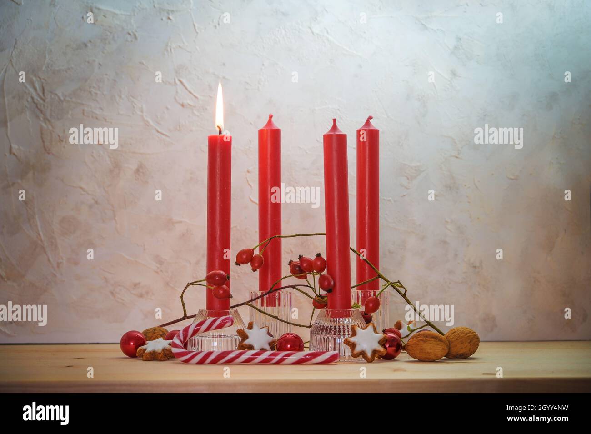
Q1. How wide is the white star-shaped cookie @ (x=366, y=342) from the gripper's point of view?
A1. Approx. 3.5 cm

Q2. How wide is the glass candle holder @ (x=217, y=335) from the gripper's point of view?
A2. Approx. 5.8 cm

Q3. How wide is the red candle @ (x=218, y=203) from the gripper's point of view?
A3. Approx. 2.0 cm

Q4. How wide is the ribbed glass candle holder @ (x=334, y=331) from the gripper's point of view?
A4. Approx. 5.2 cm

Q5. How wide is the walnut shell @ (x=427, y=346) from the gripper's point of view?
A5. Approx. 2.7 cm

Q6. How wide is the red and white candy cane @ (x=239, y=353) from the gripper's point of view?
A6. Approx. 4.1 cm

